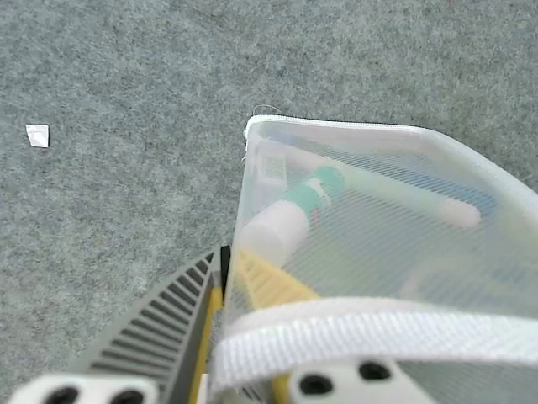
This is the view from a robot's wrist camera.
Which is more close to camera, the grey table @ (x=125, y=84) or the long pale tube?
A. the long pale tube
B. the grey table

A

